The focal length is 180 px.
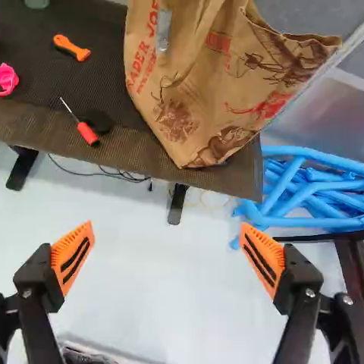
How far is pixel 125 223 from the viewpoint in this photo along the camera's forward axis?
38.55 inches

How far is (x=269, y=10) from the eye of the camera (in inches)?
25.21

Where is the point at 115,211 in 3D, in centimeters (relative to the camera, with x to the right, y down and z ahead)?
(-37.5, 16.5, 99.0)

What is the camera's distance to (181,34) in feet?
1.061

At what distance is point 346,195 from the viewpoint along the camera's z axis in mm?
1233

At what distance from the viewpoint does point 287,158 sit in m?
1.268

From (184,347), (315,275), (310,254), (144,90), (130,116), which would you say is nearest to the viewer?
(315,275)

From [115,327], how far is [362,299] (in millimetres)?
1057

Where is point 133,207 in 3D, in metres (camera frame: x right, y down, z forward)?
(-0.280, 0.148, 1.025)

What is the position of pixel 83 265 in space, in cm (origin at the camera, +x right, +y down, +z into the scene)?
(-48.9, 41.7, 84.7)

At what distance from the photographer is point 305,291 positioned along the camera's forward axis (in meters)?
0.110

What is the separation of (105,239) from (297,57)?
0.996 meters

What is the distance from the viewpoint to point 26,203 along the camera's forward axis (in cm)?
87.6

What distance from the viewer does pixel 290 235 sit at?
1231mm

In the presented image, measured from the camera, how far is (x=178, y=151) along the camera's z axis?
0.432 meters

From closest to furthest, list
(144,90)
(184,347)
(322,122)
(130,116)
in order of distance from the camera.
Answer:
(144,90)
(130,116)
(184,347)
(322,122)

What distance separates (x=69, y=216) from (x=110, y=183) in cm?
27.4

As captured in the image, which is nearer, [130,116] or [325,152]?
[130,116]

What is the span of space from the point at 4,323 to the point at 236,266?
3.714 ft

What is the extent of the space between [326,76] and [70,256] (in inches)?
44.09

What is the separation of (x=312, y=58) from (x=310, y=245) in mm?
1401

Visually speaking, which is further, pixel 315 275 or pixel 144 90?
pixel 144 90

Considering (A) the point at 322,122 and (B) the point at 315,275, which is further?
(A) the point at 322,122
